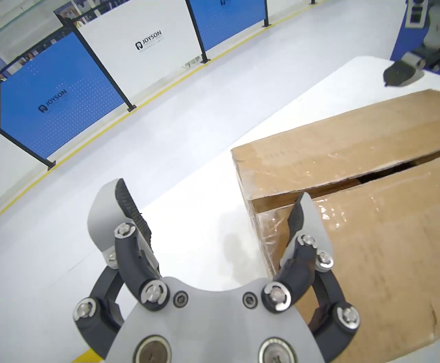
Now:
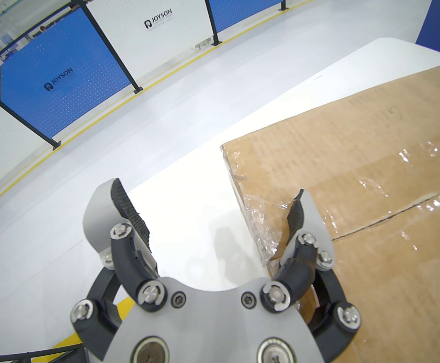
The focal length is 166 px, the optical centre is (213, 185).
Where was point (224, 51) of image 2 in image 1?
[213, 68]
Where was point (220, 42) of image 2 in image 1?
[208, 59]
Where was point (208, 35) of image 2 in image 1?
[197, 54]
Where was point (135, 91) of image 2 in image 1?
[129, 109]
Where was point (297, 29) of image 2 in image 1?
[281, 44]
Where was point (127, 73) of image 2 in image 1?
[120, 92]
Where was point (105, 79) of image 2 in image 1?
[99, 99]
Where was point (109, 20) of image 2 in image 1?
[101, 43]
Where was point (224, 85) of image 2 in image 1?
[215, 101]
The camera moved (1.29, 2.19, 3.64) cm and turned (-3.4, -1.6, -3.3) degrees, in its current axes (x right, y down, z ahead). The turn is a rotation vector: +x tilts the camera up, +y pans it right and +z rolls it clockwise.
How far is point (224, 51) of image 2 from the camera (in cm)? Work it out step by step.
In image 1: (213, 68)
Lens distortion: too large to triangulate
Estimated depth ≈ 224.9 cm
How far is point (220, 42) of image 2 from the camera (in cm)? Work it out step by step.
In image 1: (208, 59)
Lens distortion: too large to triangulate
Estimated depth ≈ 247.4 cm
